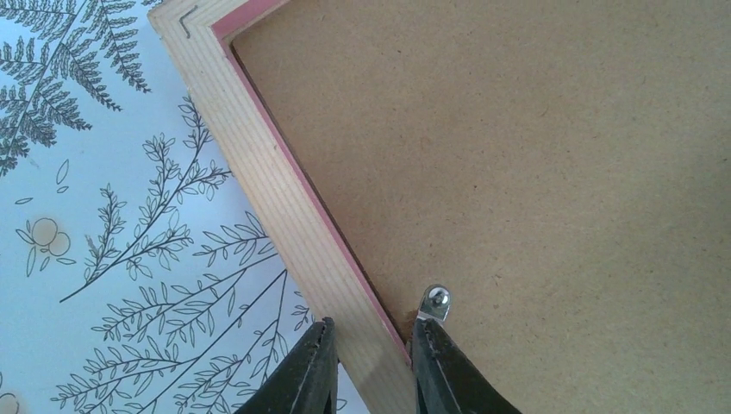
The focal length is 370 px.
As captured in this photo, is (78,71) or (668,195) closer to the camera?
(668,195)

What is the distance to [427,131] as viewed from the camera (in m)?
0.120

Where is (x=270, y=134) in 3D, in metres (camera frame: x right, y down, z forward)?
(-0.029, -0.021, 0.112)

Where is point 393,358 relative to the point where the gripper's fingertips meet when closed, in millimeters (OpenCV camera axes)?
(5, 7, 7)

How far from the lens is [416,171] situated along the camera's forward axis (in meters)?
0.119

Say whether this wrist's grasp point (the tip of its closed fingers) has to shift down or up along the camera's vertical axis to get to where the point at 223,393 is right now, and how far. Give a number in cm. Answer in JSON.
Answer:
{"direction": "down", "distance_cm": 2.6}

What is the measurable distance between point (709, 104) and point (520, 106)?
5.6cm

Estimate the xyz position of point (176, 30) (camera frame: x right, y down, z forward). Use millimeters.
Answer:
(-60, -55, 117)

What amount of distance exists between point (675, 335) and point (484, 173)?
2.93 inches

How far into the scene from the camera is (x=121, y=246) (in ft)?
0.417

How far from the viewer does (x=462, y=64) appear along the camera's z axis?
0.120 m

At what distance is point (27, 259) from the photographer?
13.1 cm

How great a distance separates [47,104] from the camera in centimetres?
13.4

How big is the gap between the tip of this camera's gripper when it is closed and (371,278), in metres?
0.026

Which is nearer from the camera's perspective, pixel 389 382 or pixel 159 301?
pixel 389 382

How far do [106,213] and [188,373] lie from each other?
62 mm

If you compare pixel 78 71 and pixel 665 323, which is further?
pixel 78 71

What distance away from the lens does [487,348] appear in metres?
0.114

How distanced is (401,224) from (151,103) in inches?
3.80

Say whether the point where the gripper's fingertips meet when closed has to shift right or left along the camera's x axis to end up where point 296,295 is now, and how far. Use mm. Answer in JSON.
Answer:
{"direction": "left", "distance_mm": 25}

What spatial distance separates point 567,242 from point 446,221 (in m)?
0.037

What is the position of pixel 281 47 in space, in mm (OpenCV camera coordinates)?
(-29, -53, 125)

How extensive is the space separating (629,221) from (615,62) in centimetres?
5.0

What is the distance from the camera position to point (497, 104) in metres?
0.118

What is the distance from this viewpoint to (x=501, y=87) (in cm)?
11.9
